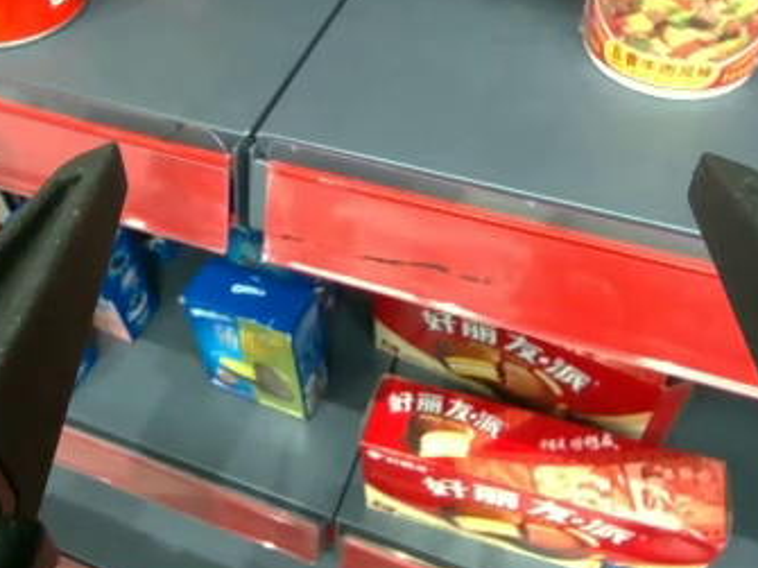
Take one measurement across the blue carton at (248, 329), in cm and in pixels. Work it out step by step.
Physical size ≈ 13.4 cm
Edges: (184, 308), (327, 356)
Size in pixels = √((327 − 184)² + (356 − 308)²) = 151 px
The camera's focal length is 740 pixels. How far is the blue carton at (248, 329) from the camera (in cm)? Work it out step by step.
Distance = focal length × physical size ÷ size in pixels = 740 × 13.4 ÷ 151 = 65.7 cm
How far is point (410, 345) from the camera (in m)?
0.684
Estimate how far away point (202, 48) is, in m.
0.330
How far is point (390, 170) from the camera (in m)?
0.271
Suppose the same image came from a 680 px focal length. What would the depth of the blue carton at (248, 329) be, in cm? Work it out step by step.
Distance = focal length × physical size ÷ size in pixels = 680 × 13.4 ÷ 151 = 60.3 cm
